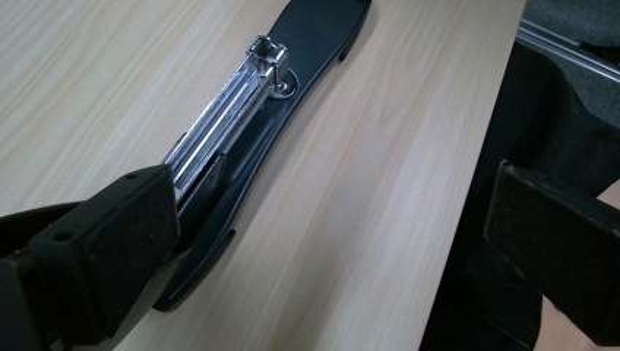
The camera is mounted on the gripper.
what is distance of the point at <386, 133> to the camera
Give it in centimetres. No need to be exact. The distance from the camera to the point at <386, 133> is 20 cm.
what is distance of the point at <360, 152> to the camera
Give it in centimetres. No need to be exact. The distance from the camera to the point at <360, 152> is 20 cm.
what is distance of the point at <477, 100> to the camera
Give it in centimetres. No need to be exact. The distance from the camera to the point at <477, 100> is 22 cm.
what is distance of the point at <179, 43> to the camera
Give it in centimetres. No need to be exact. The distance from the camera to the point at <179, 43> is 21 cm.
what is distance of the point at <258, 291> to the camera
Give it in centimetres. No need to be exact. The distance from the camera to the point at <258, 291> is 17 cm.
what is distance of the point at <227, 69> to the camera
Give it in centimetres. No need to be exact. The distance from the camera to the point at <227, 69> is 21 cm.
